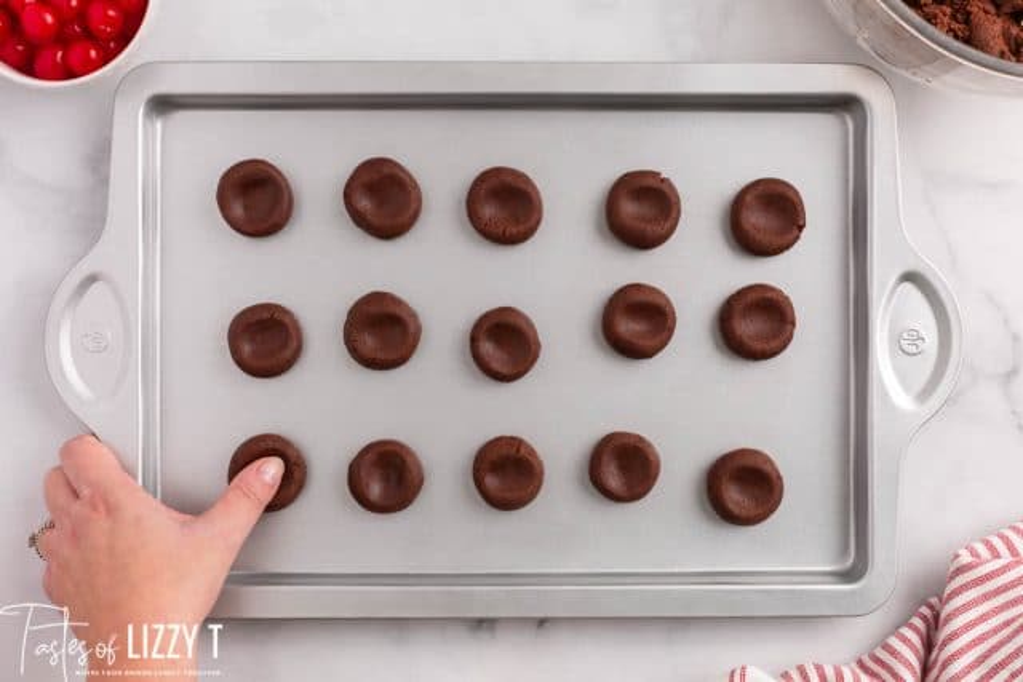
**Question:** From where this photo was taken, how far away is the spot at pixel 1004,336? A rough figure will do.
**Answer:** Roughly 30 in from the viewpoint.

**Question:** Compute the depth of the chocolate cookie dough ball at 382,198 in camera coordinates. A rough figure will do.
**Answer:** That's 29 in.

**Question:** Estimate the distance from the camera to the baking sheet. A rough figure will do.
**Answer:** The camera is 29 in from the baking sheet.

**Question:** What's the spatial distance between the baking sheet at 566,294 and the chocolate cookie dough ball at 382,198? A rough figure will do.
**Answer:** Around 4 in.

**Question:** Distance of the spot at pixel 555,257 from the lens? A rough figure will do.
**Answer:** The camera is 29 in from the spot at pixel 555,257.

